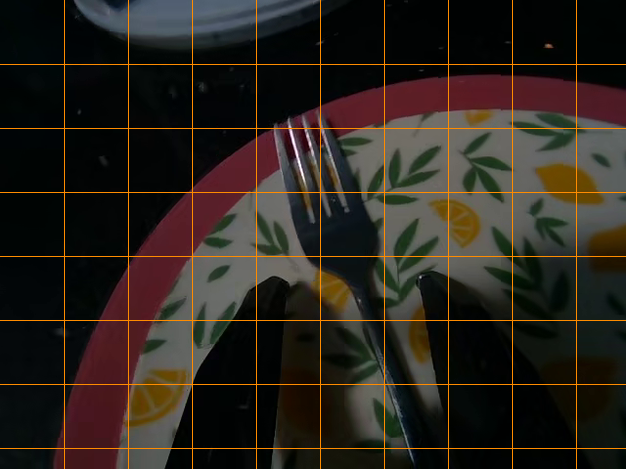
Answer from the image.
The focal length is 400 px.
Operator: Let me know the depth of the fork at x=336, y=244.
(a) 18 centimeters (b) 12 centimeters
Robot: b
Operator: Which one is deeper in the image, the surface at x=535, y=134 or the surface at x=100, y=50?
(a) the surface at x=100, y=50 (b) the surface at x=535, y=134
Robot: a
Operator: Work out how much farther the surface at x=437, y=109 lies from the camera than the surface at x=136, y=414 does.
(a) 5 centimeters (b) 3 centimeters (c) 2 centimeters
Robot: b
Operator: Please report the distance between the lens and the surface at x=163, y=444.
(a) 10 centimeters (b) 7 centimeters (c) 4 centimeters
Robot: a
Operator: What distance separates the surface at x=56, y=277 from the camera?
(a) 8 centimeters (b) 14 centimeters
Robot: b
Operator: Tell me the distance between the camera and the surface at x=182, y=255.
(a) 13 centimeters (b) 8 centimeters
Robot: a
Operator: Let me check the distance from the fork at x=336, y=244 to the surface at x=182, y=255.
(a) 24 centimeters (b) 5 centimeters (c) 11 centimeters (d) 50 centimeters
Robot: b
